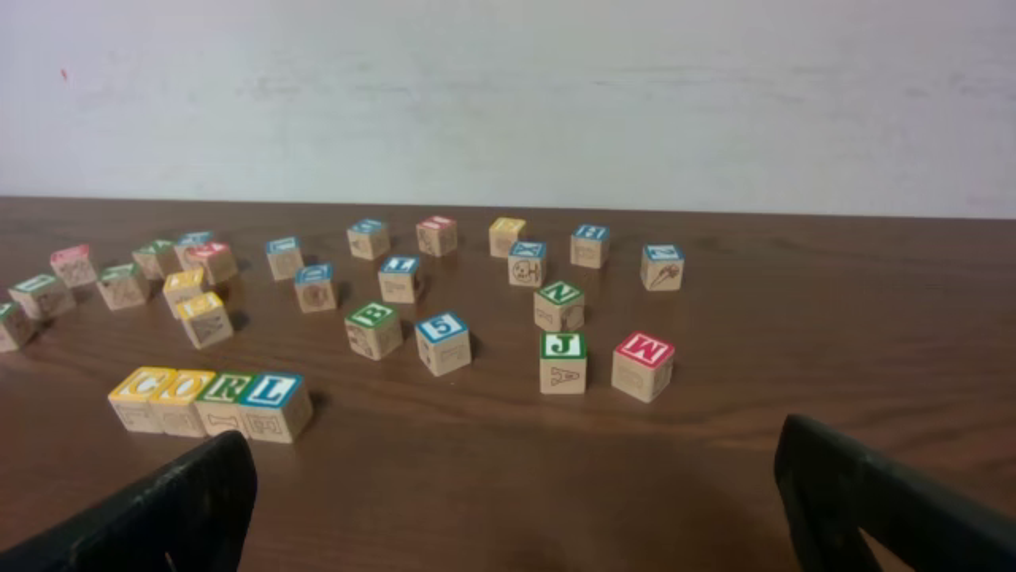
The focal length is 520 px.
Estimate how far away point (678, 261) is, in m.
0.443
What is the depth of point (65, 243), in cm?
60.2
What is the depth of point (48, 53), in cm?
62.8
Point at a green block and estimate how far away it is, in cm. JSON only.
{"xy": [562, 347], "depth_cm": 34.4}
